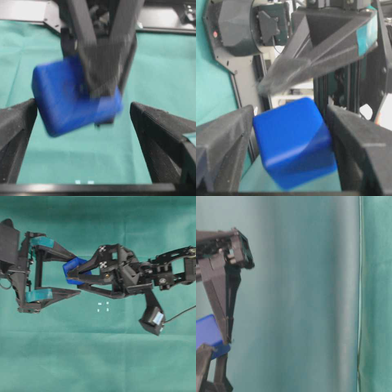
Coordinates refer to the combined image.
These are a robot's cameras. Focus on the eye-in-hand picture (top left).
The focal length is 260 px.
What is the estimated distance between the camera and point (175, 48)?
635 millimetres

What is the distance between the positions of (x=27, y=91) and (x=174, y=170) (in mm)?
424

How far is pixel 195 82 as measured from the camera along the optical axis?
0.57 metres

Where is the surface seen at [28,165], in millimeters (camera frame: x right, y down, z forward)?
(-112, 109, 414)

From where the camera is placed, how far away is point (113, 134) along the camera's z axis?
46.7 cm

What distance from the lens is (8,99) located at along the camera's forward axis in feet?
1.62

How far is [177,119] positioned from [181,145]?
24 millimetres

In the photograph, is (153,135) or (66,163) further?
(66,163)

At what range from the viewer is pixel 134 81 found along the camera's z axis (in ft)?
1.82

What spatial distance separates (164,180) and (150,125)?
0.03 meters

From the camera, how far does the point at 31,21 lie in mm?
641

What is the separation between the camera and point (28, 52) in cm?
58.1

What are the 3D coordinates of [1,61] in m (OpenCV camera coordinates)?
(-0.210, -0.080, 0.557)

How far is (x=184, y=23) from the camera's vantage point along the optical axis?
71.0 centimetres

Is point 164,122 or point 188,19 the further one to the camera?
point 188,19

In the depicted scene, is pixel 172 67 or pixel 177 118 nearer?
pixel 177 118

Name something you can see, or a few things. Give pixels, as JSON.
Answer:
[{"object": "block", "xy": [66, 98]}]

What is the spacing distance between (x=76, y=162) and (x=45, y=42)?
31.1 centimetres
